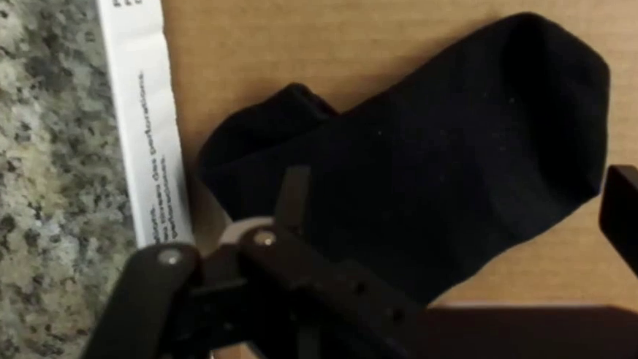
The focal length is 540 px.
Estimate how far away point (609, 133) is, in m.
0.204
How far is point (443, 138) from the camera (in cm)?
18.5
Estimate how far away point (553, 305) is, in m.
0.227
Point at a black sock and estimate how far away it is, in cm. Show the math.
Location: (457, 164)
Edge pixels: (392, 87), (454, 283)
Apparent span = sqrt((454 - 392)**2 + (283 - 87)**2) = 206 px
Real span ~ 7.6 cm
Depth = focal length * real span / apparent span = 540 * 7.6 / 206 = 19.9 cm
